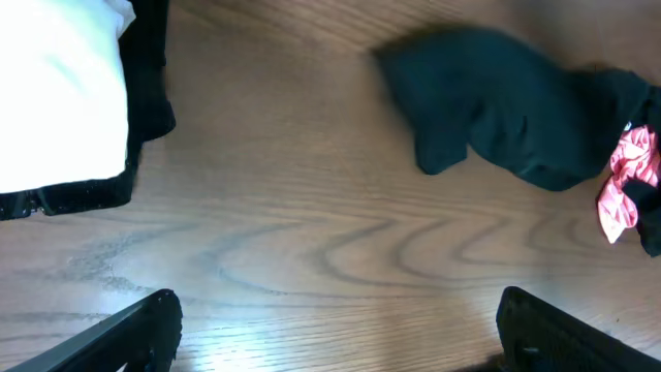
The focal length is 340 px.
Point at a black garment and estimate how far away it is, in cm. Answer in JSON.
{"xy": [485, 96], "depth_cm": 41.0}
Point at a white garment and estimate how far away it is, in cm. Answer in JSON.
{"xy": [63, 87], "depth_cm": 18.3}
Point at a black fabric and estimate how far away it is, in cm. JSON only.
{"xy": [643, 194], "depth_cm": 55.1}
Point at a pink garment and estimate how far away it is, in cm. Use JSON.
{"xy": [634, 158], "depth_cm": 55.0}
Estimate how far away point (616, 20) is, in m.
0.562
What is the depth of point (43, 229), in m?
0.259
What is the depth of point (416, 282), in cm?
40.9
